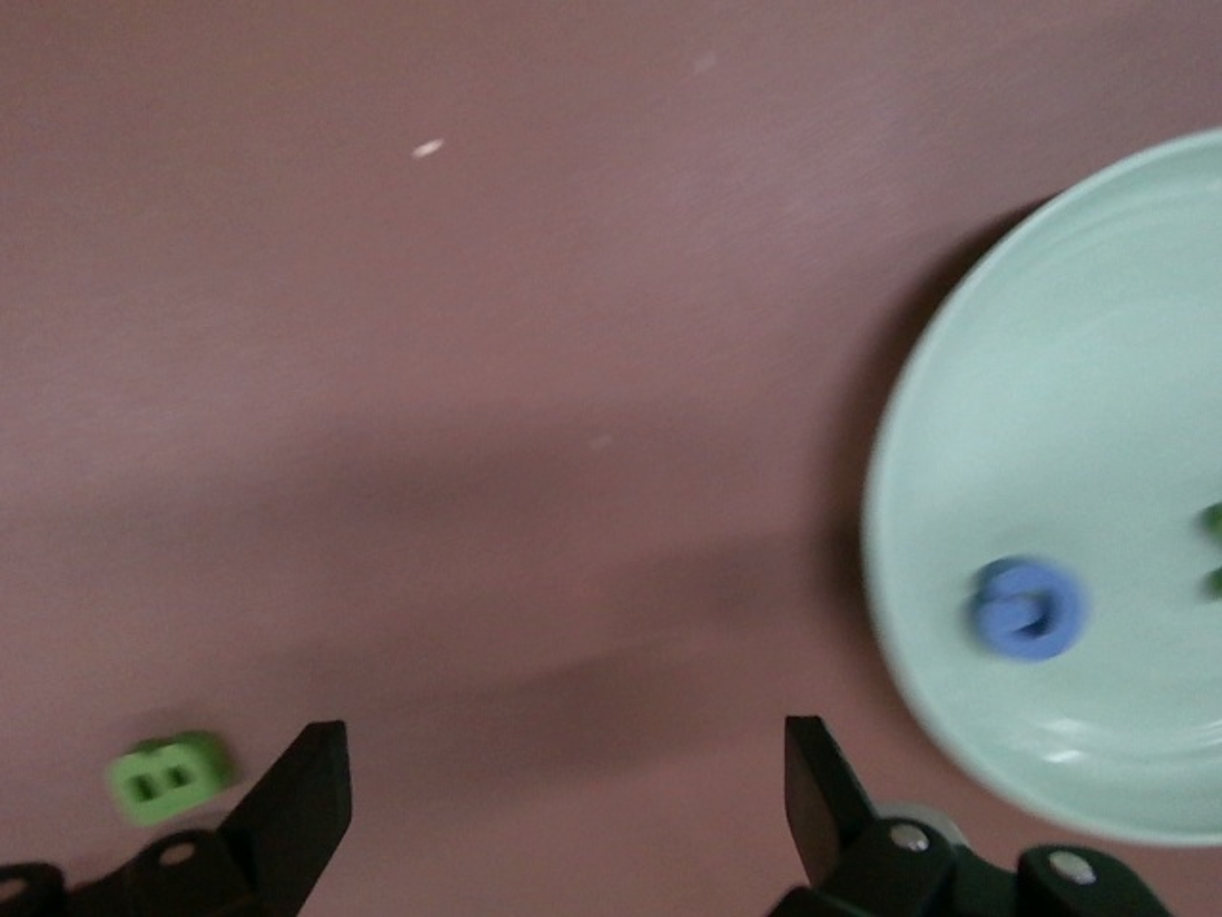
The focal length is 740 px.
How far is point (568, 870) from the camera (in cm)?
24.7
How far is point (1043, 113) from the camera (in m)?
0.207
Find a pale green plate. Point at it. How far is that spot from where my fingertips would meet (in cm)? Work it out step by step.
Where the fingertips would meet: pixel (566, 730), depth ≈ 16.4 cm
Pale green plate: pixel (1054, 419), depth ≈ 21.7 cm
Forward = object depth - fingertip depth = 21.7 - 16.4 = 5.3 cm
Right of the fingertips ≈ 14.1 cm
Down from the fingertips ≈ -7.2 cm
Straight-line distance = √(forward² + right² + down²) = √(5.3² + 14.1² + (-7.2)²) = 16.7 cm
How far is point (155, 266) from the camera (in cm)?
21.6
